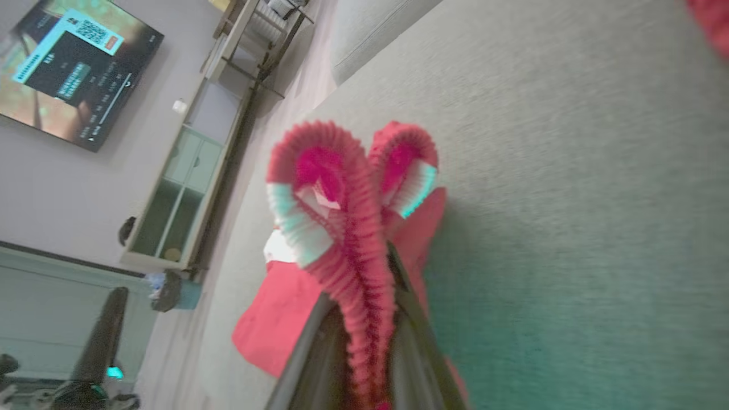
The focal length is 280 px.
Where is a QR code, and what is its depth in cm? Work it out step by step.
Pixel: (89, 30)
Edges: (80, 25), (103, 38)
Size in the image = √((103 - 80)² + (38 - 25)²) = 26 px
True size ≈ 18.4 cm
Distance from the camera = focal length · true size / size in the image = 280 · 18.4 / 26 = 198.2 cm
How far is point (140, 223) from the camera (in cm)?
179.4
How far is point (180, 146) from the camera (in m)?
2.019
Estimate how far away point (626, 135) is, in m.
0.117
